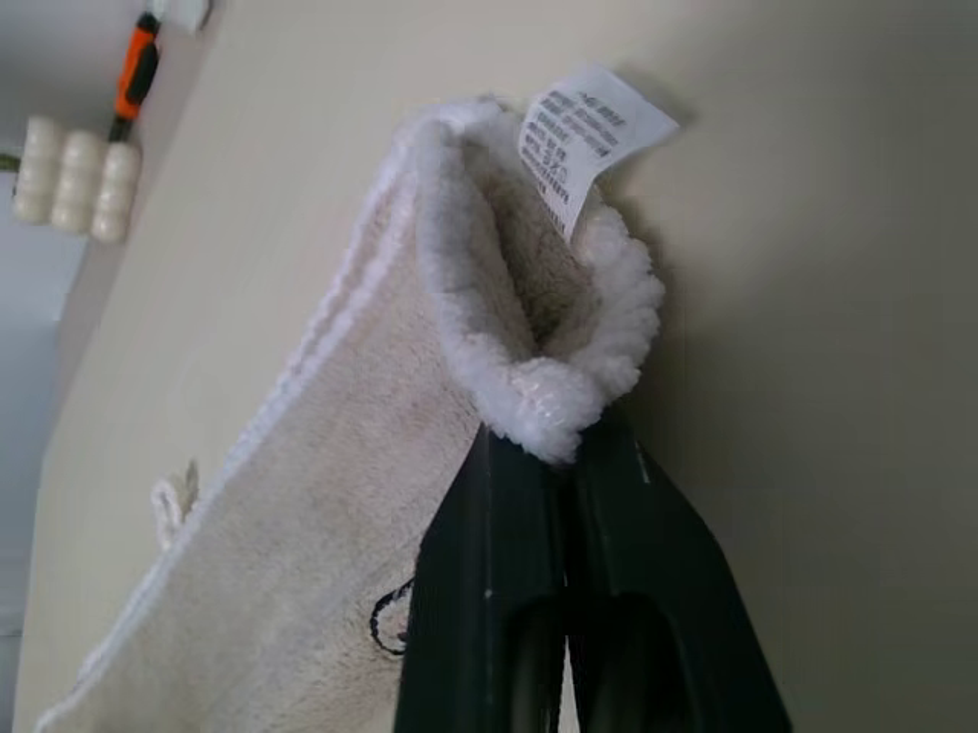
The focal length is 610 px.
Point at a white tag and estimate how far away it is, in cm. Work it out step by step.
Pixel: (589, 135)
Opposite edges: (535, 185), (632, 87)
Apparent size = √((632 − 535)² + (185 − 87)²) = 138 px
Actual size ≈ 2.2 cm
Depth = focal length × actual size / apparent size = 610 × 2.2 / 138 = 9.7 cm
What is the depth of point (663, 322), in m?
0.09
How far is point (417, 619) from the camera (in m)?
0.06
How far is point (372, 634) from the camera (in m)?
0.13
